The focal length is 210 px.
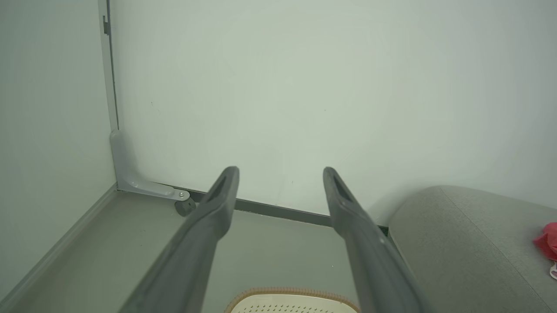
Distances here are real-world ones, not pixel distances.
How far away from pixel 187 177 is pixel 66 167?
1.004ft

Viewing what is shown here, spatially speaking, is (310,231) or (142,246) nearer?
(142,246)

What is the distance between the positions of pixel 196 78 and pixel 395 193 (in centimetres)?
72.4

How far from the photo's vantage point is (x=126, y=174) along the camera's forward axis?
619 mm

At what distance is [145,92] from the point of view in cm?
54.3

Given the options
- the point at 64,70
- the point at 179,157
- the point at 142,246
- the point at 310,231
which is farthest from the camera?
the point at 310,231

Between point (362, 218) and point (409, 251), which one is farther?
point (409, 251)

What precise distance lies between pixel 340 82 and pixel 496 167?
617 mm

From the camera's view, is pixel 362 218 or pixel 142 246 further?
pixel 142 246

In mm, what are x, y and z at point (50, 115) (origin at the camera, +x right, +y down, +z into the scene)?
(-430, -98, 367)

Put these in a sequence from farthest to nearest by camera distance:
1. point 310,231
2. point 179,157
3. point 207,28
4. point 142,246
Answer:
point 310,231
point 179,157
point 142,246
point 207,28

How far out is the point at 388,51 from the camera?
0.49m

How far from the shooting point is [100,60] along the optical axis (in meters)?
0.45

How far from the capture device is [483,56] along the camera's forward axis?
1.611 feet

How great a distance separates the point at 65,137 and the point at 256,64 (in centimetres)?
44.1

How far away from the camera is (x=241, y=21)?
46.1cm

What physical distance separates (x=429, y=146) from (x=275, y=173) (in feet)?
1.58

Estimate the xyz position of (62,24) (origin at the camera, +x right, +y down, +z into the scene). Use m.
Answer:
(-0.388, -0.256, 0.340)

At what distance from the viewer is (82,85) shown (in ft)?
1.38

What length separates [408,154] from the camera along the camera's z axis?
0.65 m

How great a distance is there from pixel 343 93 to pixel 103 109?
610 mm

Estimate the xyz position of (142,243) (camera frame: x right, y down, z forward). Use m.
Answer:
(-0.385, 0.212, 0.576)

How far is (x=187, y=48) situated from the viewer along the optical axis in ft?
1.61
